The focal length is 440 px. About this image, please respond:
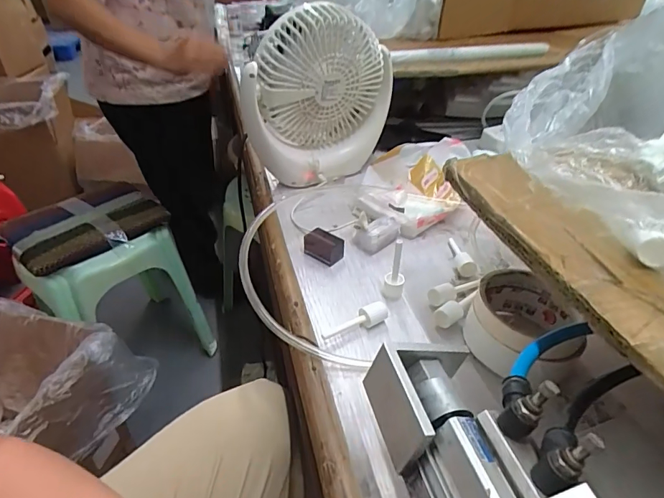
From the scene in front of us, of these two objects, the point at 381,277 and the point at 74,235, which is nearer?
the point at 381,277

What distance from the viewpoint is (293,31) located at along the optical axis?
0.489 m

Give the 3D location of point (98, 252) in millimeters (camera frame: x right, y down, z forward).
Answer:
(-510, 9, 940)

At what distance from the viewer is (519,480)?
0.639 ft

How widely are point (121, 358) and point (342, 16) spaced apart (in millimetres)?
629

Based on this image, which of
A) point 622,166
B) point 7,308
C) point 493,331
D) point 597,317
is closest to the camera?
point 597,317

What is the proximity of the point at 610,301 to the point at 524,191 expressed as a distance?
0.116m

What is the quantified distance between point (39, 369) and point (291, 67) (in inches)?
27.73

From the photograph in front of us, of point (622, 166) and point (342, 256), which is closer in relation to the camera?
point (622, 166)

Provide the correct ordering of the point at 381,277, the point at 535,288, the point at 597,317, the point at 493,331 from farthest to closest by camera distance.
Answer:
the point at 381,277
the point at 535,288
the point at 493,331
the point at 597,317

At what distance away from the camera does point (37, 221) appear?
3.295 feet

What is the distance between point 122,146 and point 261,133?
1.361m

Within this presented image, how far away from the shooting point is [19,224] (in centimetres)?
99.9

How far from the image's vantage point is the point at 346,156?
0.609 metres

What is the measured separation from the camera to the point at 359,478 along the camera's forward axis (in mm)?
287

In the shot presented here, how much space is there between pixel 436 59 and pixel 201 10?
571 millimetres

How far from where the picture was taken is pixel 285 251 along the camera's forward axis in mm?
473

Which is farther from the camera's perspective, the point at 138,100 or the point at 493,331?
the point at 138,100

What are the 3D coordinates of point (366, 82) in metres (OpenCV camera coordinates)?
(0.045, -0.217, 0.568)

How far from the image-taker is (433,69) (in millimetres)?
652

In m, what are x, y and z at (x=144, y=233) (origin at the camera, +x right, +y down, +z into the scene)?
(-0.439, -0.036, 1.008)

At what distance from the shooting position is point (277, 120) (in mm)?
565

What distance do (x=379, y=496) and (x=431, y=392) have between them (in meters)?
0.087
